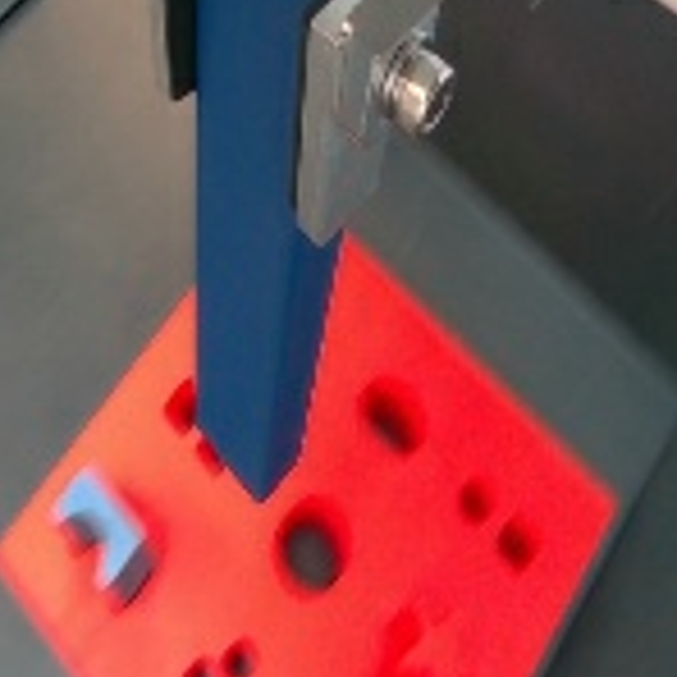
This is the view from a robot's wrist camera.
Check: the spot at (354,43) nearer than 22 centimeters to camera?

Yes.

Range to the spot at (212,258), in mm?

Roughly 177 millimeters.

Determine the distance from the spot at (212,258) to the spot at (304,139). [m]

Straight line: 0.059 meters.

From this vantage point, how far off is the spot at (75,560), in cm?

Roughly 36.0 centimeters.

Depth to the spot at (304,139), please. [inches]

About 4.9 inches.

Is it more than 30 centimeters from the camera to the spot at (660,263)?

Yes.

